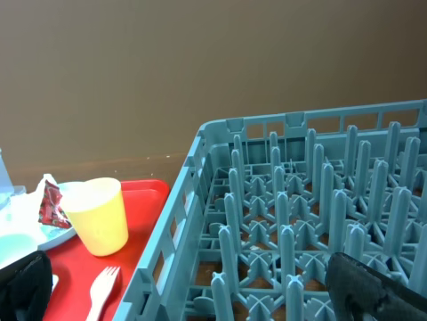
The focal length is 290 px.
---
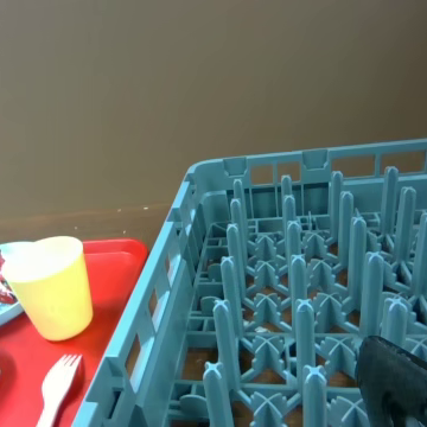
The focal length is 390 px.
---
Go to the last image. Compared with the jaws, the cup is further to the left in the image.
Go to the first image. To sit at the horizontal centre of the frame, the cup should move right.
